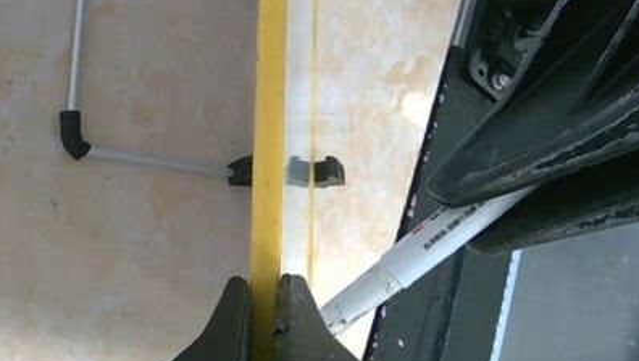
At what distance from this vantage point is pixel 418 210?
1.711 feet

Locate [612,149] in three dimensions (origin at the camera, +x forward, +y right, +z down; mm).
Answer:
(143, 58, -6)

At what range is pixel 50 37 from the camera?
358 mm

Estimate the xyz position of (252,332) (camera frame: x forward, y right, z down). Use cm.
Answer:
(10.6, -1.0, 2.3)

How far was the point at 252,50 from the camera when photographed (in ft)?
1.452

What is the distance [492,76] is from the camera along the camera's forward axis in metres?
0.589

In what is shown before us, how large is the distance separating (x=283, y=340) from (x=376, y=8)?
44.7 cm

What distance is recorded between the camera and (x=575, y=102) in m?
0.155

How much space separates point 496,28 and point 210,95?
291 mm

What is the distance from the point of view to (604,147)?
0.143 m

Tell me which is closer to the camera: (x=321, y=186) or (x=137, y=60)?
(x=137, y=60)

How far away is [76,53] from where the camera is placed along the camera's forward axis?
365mm

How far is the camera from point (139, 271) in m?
0.373

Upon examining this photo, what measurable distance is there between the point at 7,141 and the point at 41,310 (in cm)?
8.6

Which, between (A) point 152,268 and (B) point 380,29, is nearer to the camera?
(A) point 152,268

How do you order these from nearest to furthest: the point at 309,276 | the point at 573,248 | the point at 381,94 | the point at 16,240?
the point at 16,240, the point at 309,276, the point at 381,94, the point at 573,248

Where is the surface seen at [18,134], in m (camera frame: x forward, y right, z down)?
(0.340, -0.152, -0.023)

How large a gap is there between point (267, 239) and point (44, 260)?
23.3 centimetres

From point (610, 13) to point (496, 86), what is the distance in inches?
16.77

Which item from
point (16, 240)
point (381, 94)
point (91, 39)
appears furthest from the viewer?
point (381, 94)

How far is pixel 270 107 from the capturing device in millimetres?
153

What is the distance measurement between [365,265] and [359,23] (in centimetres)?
17.3

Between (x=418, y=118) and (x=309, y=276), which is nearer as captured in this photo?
(x=309, y=276)
